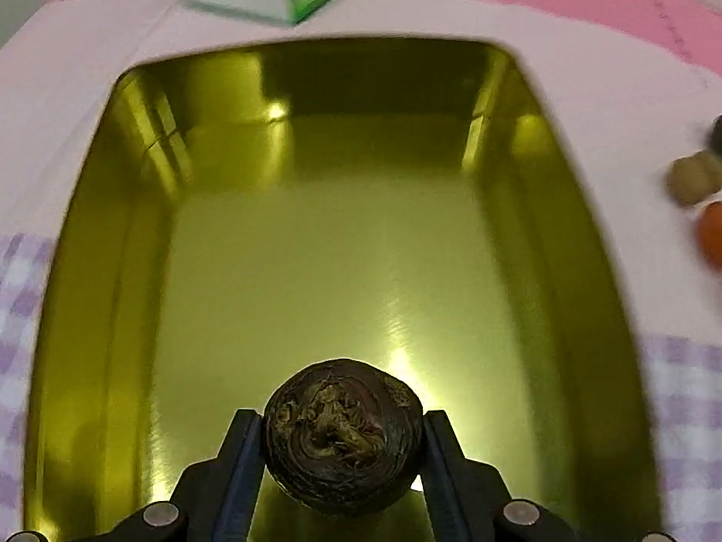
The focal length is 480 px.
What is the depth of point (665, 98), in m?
0.240
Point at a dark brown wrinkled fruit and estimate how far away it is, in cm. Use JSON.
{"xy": [342, 430], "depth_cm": 10.4}
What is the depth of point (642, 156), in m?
0.215
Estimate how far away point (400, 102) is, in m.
0.211
